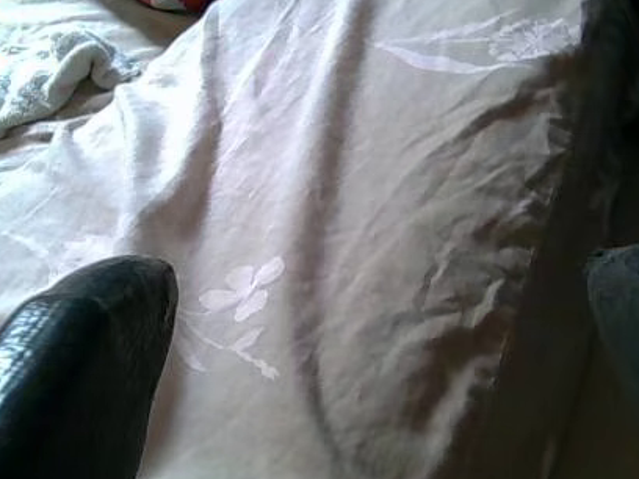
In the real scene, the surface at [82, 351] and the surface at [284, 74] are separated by 15 inches, point to point.
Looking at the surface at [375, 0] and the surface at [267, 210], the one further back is the surface at [375, 0].
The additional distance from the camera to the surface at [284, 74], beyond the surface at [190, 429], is 8 inches.
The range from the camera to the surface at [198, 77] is 18 inches.
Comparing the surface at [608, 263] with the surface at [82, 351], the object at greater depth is the surface at [608, 263].
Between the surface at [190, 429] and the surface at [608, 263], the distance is 7 inches.
